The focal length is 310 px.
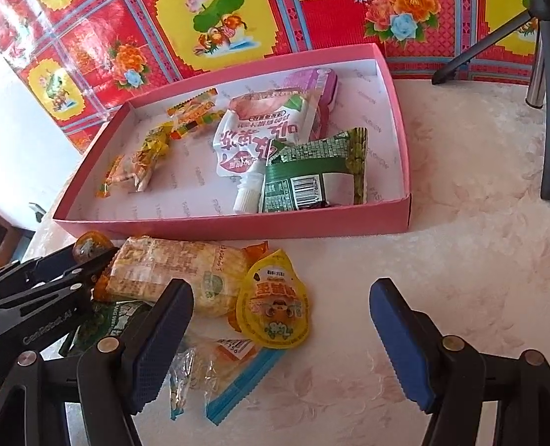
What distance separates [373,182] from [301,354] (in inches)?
4.24

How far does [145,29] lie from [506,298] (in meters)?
0.363

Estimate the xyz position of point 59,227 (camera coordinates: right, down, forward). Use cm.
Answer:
(-22.3, 0.9, 25.8)

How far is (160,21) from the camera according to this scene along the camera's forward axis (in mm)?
231

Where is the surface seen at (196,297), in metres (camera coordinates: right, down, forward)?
(-0.039, 0.037, 0.145)

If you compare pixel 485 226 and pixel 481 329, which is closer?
pixel 481 329

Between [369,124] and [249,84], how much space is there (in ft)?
0.428

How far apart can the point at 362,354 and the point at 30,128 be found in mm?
653

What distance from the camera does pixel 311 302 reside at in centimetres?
15.2

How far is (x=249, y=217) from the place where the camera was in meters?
0.154

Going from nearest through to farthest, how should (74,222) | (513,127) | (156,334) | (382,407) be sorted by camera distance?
(156,334) < (382,407) < (513,127) < (74,222)

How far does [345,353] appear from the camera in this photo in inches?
5.20

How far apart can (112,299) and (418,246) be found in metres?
0.173

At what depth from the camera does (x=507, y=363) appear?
0.060 m

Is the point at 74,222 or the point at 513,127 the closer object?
the point at 513,127

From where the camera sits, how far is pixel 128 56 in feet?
0.892

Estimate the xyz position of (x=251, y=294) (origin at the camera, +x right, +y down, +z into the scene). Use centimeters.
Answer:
(-1.1, 3.4, 14.2)

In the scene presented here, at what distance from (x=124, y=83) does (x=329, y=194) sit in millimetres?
305

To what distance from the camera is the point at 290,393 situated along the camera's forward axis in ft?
0.422

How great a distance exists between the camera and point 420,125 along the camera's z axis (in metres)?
0.194

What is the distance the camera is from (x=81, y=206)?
0.814 feet

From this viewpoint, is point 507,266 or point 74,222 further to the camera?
point 74,222

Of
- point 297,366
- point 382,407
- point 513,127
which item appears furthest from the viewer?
point 513,127
